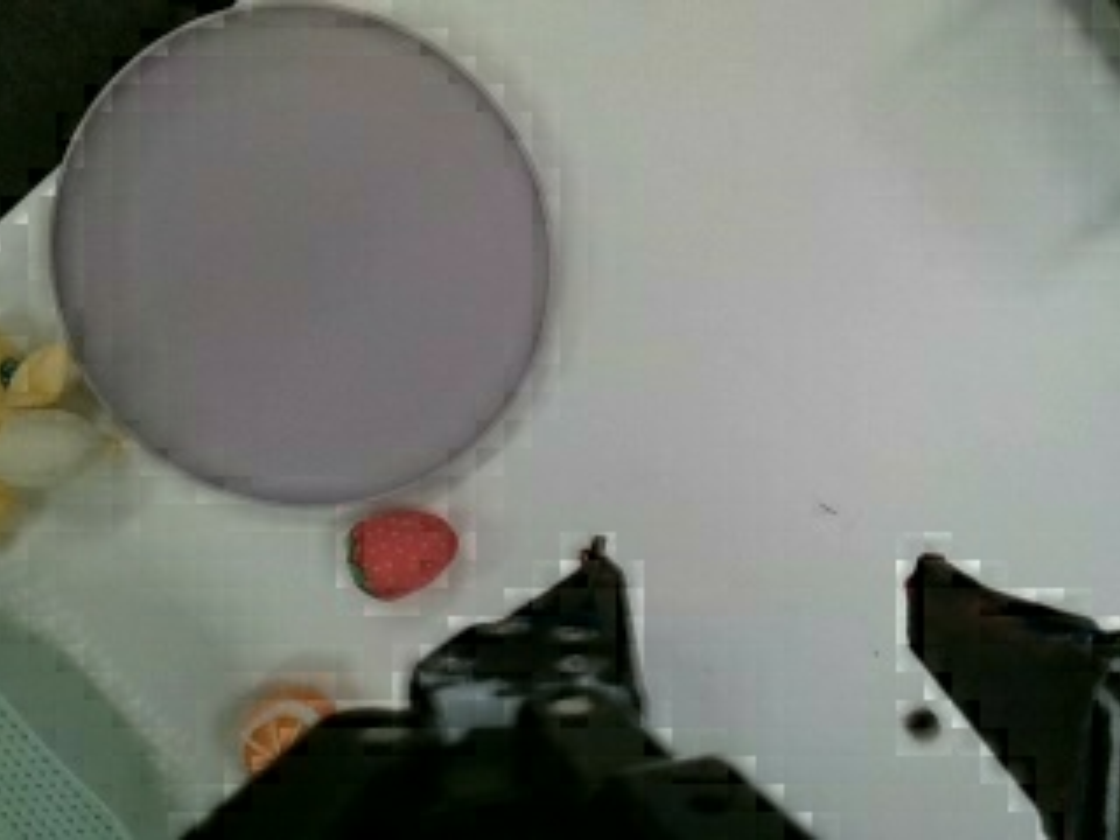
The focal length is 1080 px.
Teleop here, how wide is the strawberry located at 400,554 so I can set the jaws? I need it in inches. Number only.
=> 2.0
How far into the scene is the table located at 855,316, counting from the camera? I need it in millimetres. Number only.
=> 511
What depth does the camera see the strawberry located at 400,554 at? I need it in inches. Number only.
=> 19.2
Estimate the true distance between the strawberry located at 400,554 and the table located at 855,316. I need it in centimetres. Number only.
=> 24.0
